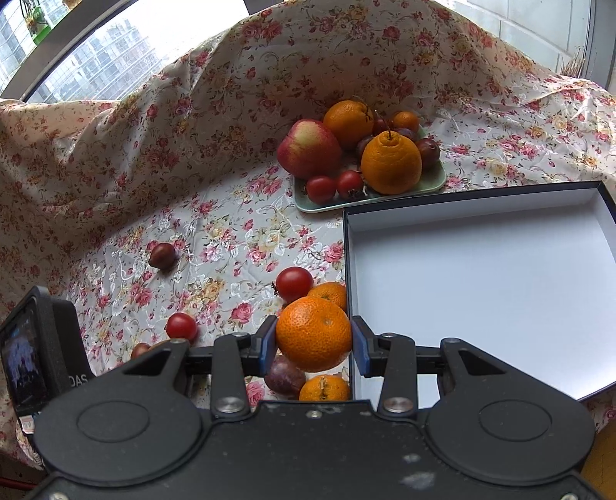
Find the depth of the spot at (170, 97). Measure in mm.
338 millimetres
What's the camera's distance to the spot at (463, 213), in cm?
27.3 centimetres
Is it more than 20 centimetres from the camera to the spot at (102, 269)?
yes
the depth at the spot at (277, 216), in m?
0.354 metres
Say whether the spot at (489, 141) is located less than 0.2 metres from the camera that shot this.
no
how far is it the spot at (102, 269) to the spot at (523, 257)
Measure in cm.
61.3 centimetres
